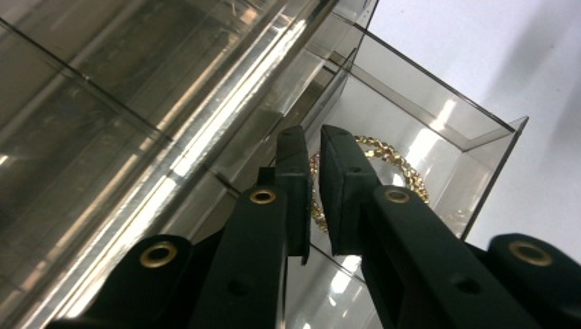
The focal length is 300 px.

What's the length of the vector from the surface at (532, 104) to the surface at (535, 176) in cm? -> ~4.4cm
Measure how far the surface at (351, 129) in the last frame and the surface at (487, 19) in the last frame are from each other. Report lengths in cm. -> Straight line: 11.8cm.
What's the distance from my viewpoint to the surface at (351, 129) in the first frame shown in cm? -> 16.9cm.
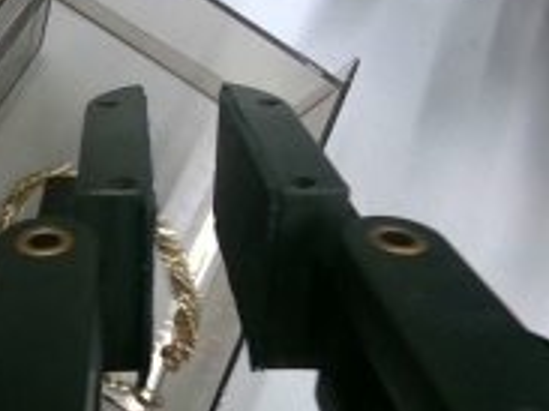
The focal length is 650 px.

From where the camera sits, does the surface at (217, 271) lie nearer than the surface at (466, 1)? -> yes
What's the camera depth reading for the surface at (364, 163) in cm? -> Approximately 21.0cm.
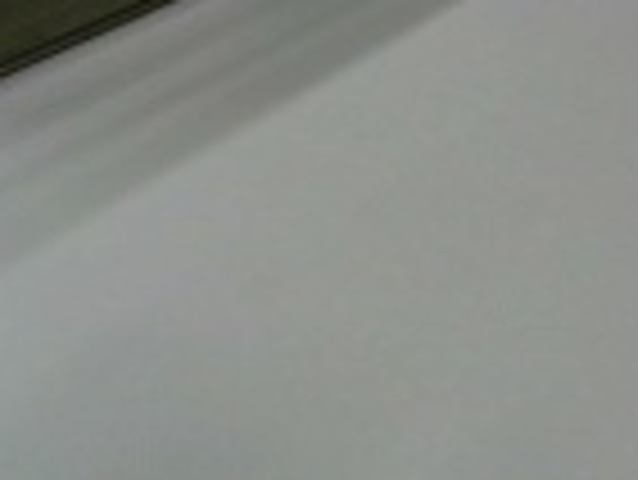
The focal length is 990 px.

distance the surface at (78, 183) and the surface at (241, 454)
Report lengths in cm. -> Estimated: 7.4cm.
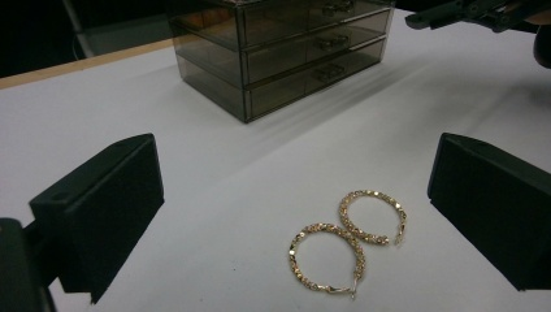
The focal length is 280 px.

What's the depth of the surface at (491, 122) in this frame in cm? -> I'd say 27.8cm.
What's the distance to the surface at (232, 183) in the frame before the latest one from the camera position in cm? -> That's 20.9cm.
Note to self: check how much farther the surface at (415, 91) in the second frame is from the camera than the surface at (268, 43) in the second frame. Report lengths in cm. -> Something like 9.8cm.
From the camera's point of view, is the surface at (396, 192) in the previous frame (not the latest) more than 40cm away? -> no
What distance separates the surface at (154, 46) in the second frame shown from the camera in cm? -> Around 14.3cm.
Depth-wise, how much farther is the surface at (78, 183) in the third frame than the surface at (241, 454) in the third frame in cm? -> Roughly 4.4cm farther from the camera.
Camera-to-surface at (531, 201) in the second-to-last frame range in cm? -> I'd estimate 22.2cm.
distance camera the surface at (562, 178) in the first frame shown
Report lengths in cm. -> 16.5cm from the camera.
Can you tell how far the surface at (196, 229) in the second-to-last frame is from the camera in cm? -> Roughly 19.5cm.
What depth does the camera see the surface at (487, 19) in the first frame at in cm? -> Roughly 18.9cm from the viewpoint.
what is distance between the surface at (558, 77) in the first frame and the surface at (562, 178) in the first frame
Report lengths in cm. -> Straight line: 6.4cm.
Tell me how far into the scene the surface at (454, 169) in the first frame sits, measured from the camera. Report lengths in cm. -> Maybe 16.5cm.
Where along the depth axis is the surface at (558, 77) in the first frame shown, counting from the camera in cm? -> 18.0cm or so.
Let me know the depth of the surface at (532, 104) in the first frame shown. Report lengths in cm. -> 17.5cm from the camera.
